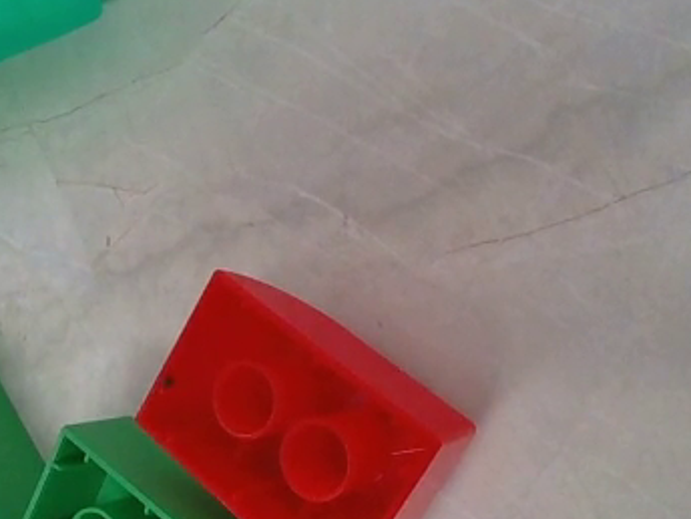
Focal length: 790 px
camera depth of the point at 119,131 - 18 cm
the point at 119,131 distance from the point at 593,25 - 10 cm
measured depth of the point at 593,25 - 13 cm
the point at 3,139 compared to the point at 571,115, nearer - The point at 571,115
